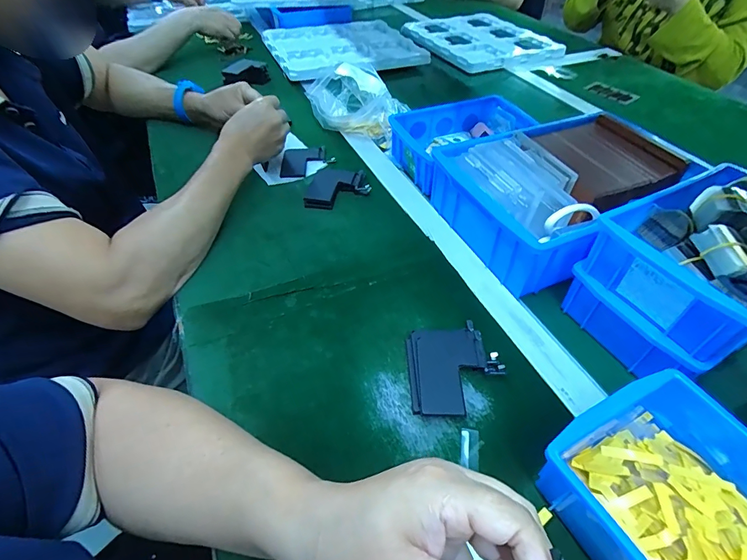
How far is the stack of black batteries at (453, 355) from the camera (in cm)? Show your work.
Edge pixels: (408, 368), (505, 368)
Physical size ≈ 9.0 cm
Size in the image = 505 − 408 = 97 px
Focal length ≈ 400 px
Depth = focal length × physical size / size in the image = 400 × 9.0 / 97 = 37.1 cm
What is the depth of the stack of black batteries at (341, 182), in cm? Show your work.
Edge pixels: (303, 199), (366, 175)
Physical size ≈ 9.4 cm
Size in the image = √((366 − 303)² + (199 − 175)²) = 67 px
Depth = focal length × physical size / size in the image = 400 × 9.4 / 67 = 56.1 cm
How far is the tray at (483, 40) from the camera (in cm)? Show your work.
Edge pixels: (401, 29), (565, 50)
Physical size ≈ 42.0 cm
Size in the image = √((565 − 401)² + (50 − 29)²) = 165 px
Depth = focal length × physical size / size in the image = 400 × 42.0 / 165 = 101.8 cm
